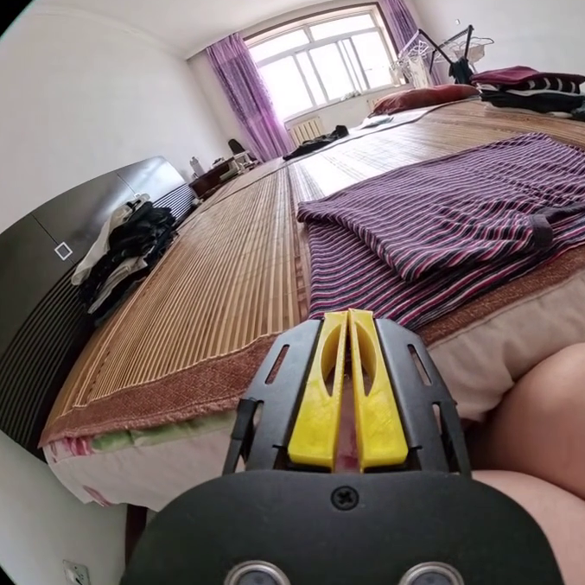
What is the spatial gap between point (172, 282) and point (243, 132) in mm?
3849

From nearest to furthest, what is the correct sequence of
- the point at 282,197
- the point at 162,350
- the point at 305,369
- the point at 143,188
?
the point at 305,369, the point at 162,350, the point at 282,197, the point at 143,188

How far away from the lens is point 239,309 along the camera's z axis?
1.038ft

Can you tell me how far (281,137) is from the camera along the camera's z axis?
11.261ft

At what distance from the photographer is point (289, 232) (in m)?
0.429

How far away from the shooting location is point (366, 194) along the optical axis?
0.377 meters

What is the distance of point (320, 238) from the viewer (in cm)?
34.8

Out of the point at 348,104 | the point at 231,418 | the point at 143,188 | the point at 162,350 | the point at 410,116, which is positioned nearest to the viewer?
the point at 231,418

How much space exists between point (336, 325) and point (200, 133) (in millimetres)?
3704

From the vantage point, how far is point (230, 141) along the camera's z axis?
349.3 cm

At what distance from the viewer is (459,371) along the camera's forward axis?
138mm

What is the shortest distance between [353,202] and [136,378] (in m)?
0.425

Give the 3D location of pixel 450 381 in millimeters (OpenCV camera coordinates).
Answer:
(111, 63, 140)

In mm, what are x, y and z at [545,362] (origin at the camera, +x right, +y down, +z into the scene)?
(178, 47, 104)

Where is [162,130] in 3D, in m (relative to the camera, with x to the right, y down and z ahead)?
(-1.431, -1.666, 2.096)

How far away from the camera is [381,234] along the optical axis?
0.253 metres

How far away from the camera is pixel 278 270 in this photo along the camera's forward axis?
33.9 cm

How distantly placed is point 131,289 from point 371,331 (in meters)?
0.967

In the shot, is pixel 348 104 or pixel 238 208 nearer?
pixel 238 208

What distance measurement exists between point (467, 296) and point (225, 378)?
22.7 cm

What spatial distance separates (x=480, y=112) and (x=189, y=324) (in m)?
1.138

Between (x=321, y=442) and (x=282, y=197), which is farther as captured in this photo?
(x=282, y=197)

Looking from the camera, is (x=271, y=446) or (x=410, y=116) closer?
(x=271, y=446)
